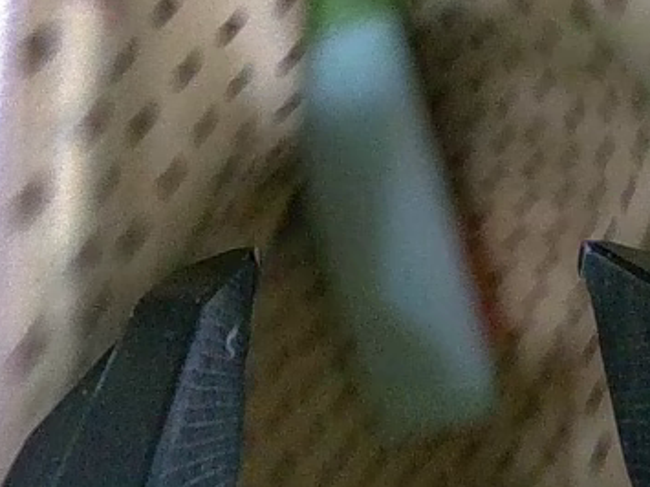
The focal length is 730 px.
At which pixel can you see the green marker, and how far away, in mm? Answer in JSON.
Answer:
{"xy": [374, 194], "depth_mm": 115}

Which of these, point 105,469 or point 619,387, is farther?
point 619,387

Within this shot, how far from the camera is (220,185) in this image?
10.7 centimetres

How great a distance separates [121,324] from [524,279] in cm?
7.4

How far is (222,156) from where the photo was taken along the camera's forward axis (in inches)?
4.13

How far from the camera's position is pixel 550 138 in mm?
120

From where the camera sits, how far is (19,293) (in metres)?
0.069

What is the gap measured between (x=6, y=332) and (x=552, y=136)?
0.290ft

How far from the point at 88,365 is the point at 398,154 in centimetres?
5.8

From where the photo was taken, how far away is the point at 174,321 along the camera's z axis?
0.073 meters

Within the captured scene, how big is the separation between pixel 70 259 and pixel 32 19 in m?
0.023

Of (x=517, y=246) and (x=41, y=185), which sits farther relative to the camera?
(x=517, y=246)

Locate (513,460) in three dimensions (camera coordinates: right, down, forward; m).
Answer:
(0.033, 0.038, 0.127)

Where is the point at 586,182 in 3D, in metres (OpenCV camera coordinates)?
(0.044, -0.010, 0.116)

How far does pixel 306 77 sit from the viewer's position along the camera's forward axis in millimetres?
117

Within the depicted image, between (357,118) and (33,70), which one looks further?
(357,118)

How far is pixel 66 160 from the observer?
7.1cm

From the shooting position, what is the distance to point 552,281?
12.6cm
